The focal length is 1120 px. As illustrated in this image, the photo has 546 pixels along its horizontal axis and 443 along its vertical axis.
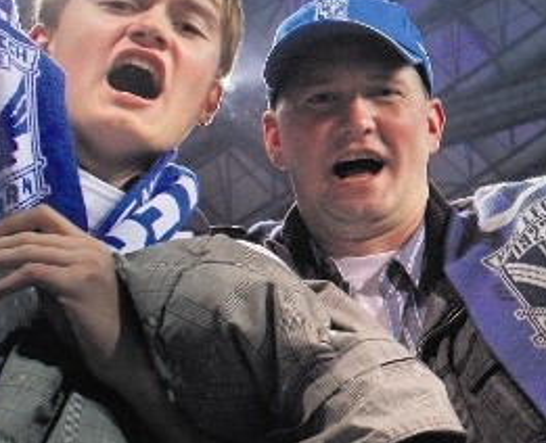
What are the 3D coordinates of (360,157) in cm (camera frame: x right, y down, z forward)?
(15, -11, 188)

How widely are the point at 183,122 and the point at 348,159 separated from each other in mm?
289

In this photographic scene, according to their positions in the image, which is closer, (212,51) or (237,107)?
(212,51)

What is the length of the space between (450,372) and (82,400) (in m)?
0.63

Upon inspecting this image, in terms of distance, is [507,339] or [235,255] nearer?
[235,255]

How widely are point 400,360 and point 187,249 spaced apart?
1.02 ft

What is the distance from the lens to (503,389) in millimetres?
1664

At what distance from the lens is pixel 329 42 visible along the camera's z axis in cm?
193

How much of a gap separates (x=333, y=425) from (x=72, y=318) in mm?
344

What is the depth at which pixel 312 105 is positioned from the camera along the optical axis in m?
1.94

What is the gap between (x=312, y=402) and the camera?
1208 mm

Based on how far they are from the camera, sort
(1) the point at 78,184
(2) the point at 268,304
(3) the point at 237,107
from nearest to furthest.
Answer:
(2) the point at 268,304 < (1) the point at 78,184 < (3) the point at 237,107

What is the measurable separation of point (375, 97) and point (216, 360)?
78 centimetres

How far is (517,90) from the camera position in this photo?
15.1 m

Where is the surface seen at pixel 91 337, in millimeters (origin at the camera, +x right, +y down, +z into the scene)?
(-204, 130, 1333)

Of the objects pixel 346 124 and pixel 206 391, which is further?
pixel 346 124

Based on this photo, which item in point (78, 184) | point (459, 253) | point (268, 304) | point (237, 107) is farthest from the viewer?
point (237, 107)

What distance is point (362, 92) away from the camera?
75.3 inches

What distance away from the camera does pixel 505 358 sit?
5.46ft

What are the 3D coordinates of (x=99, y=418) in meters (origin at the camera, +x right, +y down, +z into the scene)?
(-0.19, 0.22, 1.30)

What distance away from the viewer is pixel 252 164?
1767cm

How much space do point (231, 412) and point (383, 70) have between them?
0.83 m

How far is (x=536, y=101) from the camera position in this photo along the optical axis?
15.0 meters
